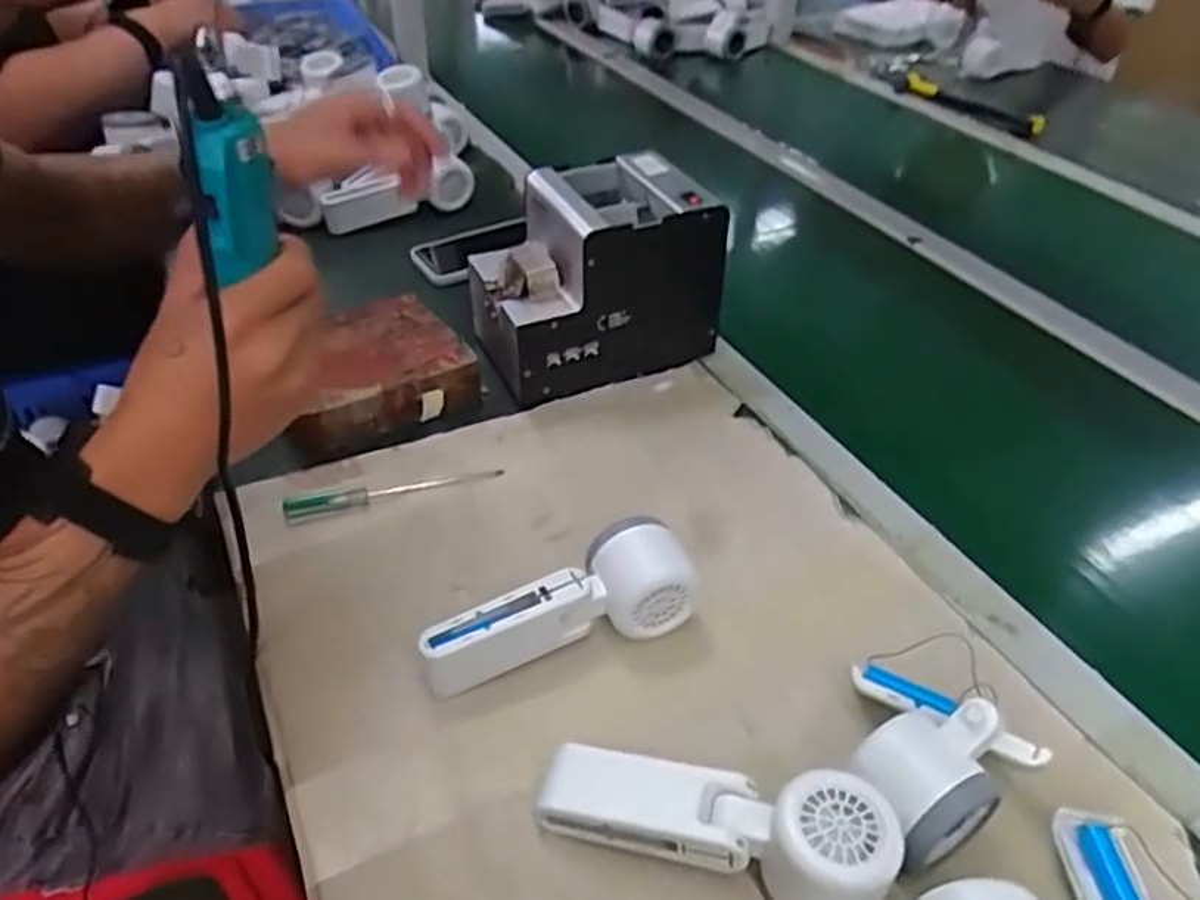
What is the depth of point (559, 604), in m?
0.478
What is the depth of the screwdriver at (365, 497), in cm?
61.0
